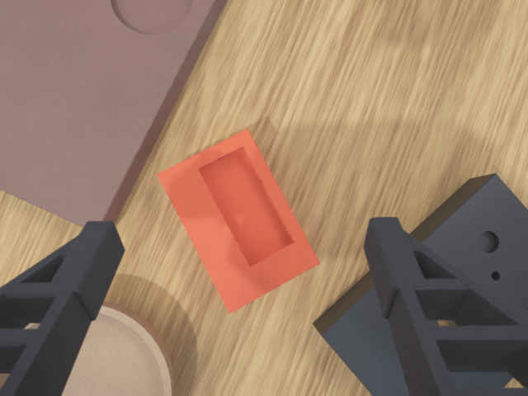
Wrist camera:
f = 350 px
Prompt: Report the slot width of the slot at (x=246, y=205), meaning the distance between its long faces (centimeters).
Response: 2.5 centimeters

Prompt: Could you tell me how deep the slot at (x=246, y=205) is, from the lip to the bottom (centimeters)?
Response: 0.7 centimeters

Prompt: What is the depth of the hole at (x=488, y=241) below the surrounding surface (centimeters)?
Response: 0.4 centimeters

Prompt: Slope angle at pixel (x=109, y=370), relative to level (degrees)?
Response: 0°

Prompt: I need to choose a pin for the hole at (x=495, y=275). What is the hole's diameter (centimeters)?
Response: 0.5 centimeters

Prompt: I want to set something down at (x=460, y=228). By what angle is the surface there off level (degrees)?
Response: 0°

